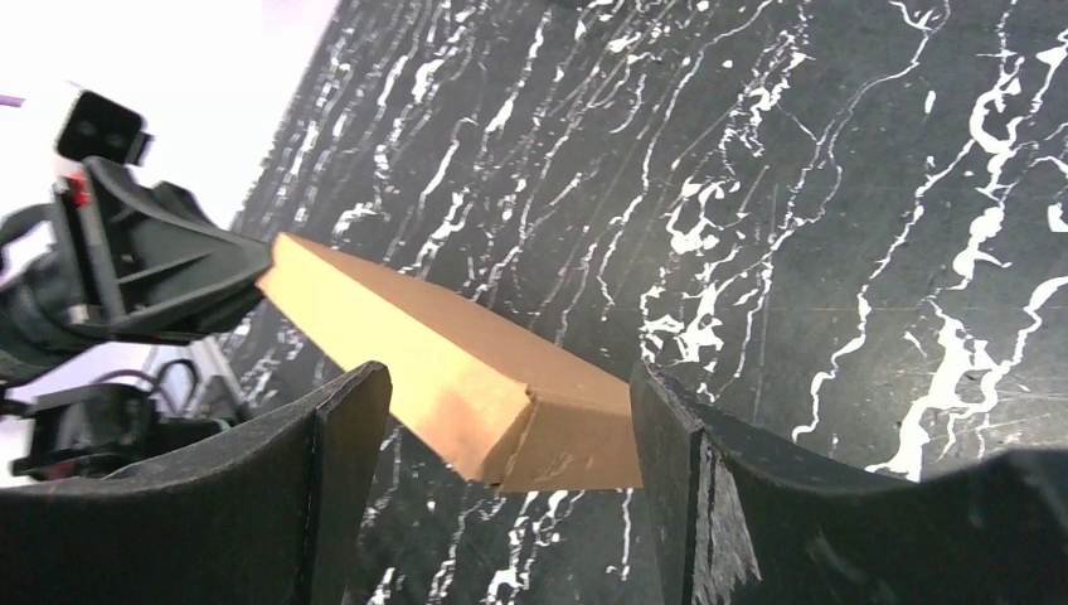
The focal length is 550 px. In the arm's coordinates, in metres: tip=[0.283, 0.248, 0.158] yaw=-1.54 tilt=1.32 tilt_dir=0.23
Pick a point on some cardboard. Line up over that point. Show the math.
Cardboard: pixel (516, 410)
Spot straight below the gripper: (550, 385)
Offset right in the image ~ -0.005 m
Offset up in the image ~ -0.009 m
Image right, in the arm's axes = (cos(yaw), sin(yaw)) = (cos(-1.54), sin(-1.54)) = (0.031, -1.000)
Image up, in the arm's axes = (-sin(yaw), cos(yaw)) = (1.000, 0.031)
Move = offset right * image right + offset up * image up = -0.005 * (0.031, -1.000) + (-0.009) * (1.000, 0.031) = (-0.009, 0.005) m
Target = tip + move = (0.283, 0.248) + (-0.009, 0.005) = (0.274, 0.253) m
Distance to move = sqrt((-0.009)**2 + 0.005**2) = 0.010 m
Lined up already (within 0.02 m)? 0.010 < 0.02, so yes
